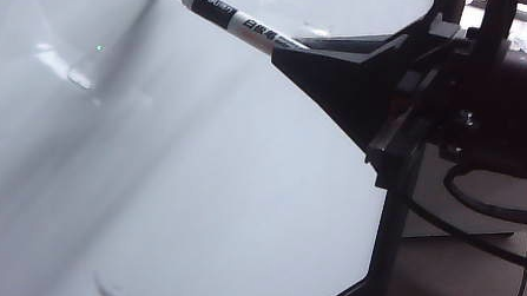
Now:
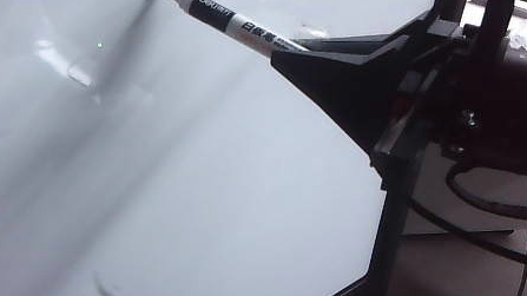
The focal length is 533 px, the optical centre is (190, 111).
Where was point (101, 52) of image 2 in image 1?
[101, 54]
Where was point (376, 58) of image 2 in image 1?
[376, 56]
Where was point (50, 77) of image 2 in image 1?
[49, 79]
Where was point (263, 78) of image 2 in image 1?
[263, 78]
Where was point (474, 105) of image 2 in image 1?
[473, 106]
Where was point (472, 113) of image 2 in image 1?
[470, 113]
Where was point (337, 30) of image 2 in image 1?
[338, 29]
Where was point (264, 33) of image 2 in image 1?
[266, 31]
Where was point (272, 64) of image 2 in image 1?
[273, 62]
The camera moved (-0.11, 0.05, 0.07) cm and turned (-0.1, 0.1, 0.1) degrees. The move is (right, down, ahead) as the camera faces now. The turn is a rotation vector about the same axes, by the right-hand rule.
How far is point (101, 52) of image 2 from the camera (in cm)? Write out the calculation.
In image 1: (101, 54)
Lens distortion: small
With the camera's turn undone = (101, 54) rotated by (0.1, -0.1, -0.1) degrees = (100, 53)
Parallax in x = 100 - 101 = -1 px, too small to triangulate
Depth ≈ 33.6 cm
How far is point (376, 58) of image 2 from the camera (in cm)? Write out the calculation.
In image 1: (376, 56)
Lens distortion: small
With the camera's turn undone = (376, 56) rotated by (0.1, -0.1, -0.1) degrees = (375, 55)
Parallax in y = 55 - 58 = -3 px, too small to triangulate
Depth ≈ 26.5 cm
